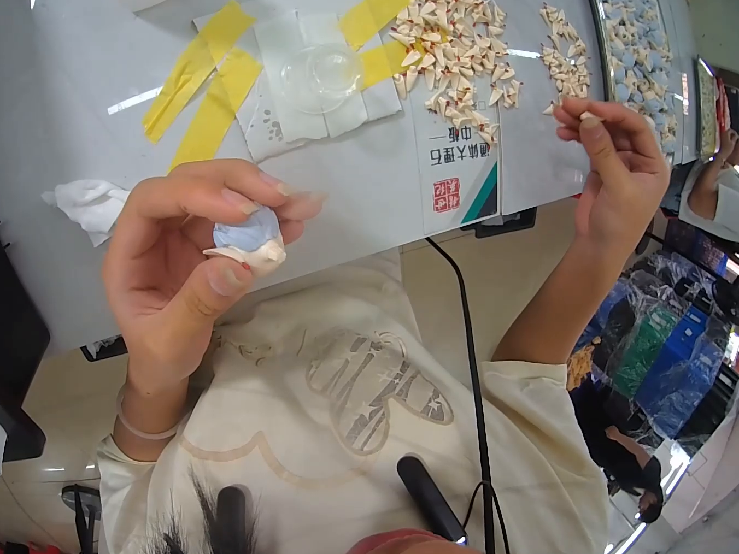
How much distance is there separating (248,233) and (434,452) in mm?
174

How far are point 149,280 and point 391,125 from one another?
15.4 cm

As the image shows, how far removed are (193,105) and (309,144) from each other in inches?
2.59

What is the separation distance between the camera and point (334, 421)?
8.10 inches

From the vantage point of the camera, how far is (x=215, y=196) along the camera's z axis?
0.09 m

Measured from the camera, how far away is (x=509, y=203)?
247 millimetres

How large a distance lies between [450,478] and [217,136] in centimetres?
23.3

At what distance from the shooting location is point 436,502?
16.0 centimetres

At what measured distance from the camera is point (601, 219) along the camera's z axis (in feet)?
0.60

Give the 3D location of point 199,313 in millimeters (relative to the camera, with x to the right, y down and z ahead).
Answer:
(-61, 13, 110)

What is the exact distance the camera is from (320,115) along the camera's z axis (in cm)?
16.1

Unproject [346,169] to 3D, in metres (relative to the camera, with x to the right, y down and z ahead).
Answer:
(-0.013, -0.063, 0.189)

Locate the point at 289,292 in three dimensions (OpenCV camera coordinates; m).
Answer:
(-0.072, 0.014, 0.299)

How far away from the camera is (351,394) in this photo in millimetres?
224

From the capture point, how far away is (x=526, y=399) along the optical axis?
10.08 inches

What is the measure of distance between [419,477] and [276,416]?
0.10 meters

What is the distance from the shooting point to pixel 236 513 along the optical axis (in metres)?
0.15
